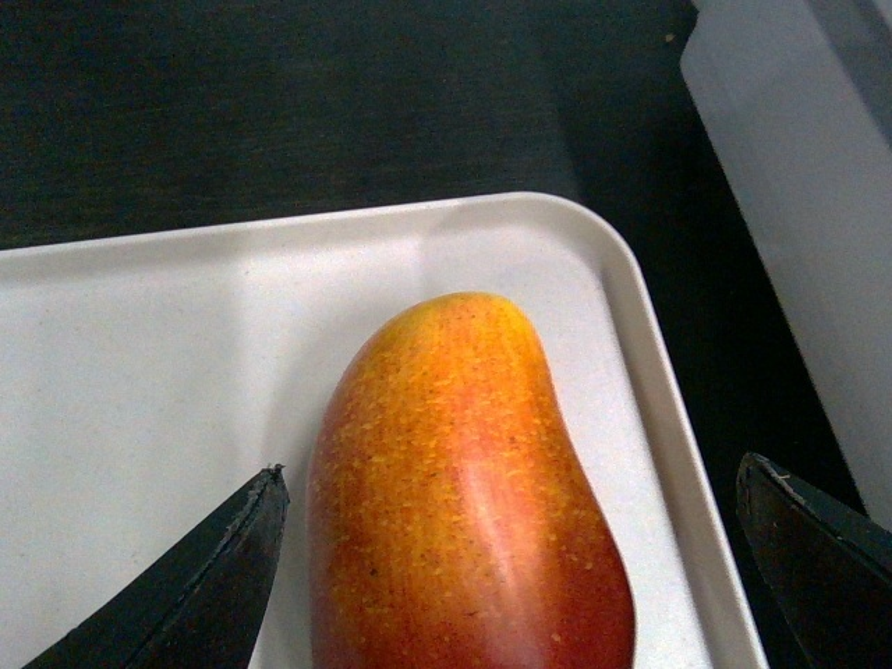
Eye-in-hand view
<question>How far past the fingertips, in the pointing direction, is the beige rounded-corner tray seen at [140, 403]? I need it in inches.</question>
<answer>Roughly 2.3 inches</answer>
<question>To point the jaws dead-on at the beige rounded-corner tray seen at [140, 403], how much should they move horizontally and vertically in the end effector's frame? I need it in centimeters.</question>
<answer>Left 10.2 centimeters / down 2.8 centimeters</answer>
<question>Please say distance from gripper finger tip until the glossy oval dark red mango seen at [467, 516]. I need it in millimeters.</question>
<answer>Roughly 10 millimeters</answer>
